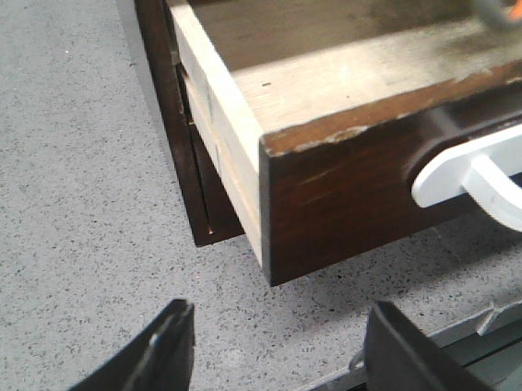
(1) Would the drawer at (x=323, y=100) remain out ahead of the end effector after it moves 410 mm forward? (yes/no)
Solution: no
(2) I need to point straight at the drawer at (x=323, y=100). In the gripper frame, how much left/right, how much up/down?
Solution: Shift 2.8 cm to the right and 3.4 cm up.
